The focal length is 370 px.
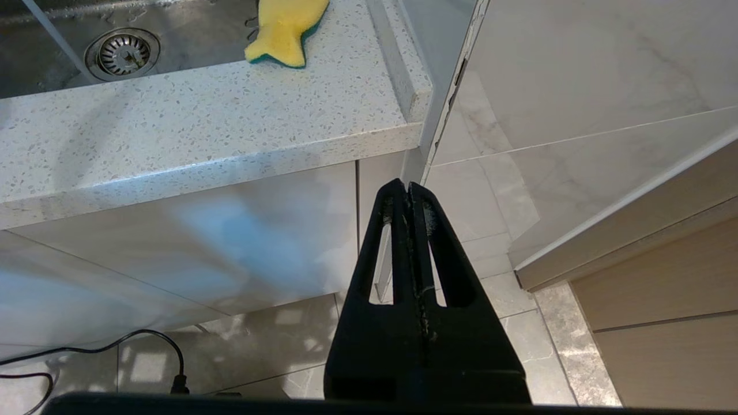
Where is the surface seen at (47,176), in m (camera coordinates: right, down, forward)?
(-0.254, -0.024, 0.289)

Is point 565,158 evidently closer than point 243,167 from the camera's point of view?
No

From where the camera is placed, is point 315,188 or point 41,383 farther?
point 41,383

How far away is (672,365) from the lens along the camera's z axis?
0.82 metres

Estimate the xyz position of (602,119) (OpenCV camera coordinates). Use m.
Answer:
(0.211, -0.081, 0.338)

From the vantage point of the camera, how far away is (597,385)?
1.01 m

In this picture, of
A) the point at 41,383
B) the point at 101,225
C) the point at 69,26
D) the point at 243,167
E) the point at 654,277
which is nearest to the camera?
the point at 243,167

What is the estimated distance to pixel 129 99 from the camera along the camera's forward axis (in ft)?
1.05

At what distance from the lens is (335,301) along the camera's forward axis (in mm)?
1026

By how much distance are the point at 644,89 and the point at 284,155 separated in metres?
0.30

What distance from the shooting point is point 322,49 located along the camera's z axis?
346 mm

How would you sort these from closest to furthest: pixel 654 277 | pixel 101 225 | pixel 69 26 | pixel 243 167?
pixel 243 167
pixel 101 225
pixel 69 26
pixel 654 277

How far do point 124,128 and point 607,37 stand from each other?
370 mm

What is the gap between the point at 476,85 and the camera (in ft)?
0.84

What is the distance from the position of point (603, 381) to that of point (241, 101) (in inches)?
45.82

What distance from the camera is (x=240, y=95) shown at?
1.063 feet

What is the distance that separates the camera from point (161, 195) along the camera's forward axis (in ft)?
1.05

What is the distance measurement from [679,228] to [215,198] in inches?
29.00

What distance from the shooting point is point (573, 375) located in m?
1.01

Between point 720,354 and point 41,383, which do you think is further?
point 41,383

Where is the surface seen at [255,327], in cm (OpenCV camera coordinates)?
(-31.6, 32.6, 100.5)

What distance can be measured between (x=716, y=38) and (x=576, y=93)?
9.3 centimetres

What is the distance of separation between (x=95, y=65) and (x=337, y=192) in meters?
0.47
